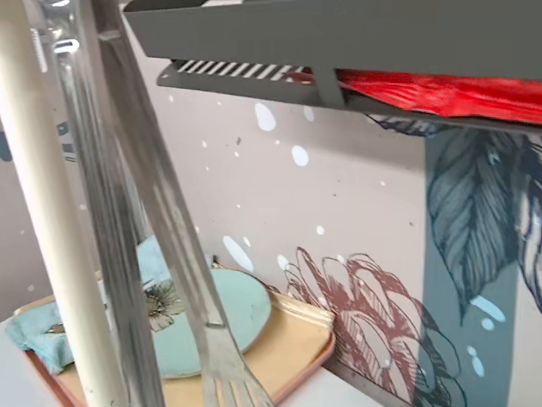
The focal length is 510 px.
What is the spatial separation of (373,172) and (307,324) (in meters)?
0.197

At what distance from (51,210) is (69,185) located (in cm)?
1.2

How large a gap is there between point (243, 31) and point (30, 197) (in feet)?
0.477

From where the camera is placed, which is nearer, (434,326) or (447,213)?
(447,213)

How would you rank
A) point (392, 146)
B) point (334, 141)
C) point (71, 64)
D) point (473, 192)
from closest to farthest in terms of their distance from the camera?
point (71, 64), point (473, 192), point (392, 146), point (334, 141)

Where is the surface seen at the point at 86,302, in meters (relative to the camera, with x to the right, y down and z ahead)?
(-0.084, 0.042, 0.230)

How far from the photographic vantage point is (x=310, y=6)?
23.6 cm

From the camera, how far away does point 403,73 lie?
22.4 centimetres

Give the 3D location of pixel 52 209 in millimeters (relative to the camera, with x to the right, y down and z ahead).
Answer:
(-90, 2, 205)

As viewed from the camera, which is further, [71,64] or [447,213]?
[447,213]

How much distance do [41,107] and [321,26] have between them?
13.1cm

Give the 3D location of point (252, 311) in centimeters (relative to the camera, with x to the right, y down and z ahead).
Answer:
(-2.4, 12.3, 63.6)

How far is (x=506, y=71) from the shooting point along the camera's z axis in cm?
19.0

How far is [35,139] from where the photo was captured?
19.1 centimetres

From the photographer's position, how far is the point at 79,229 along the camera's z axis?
0.218m

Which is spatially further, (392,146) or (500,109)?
(392,146)

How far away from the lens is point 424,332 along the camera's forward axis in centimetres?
51.2

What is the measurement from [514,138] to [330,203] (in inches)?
8.16

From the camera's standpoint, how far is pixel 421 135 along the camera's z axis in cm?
45.0

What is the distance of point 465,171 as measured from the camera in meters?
0.432

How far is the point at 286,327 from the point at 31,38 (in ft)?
1.572

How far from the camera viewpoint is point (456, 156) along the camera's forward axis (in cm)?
43.2

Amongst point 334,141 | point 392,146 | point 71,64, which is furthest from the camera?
point 334,141
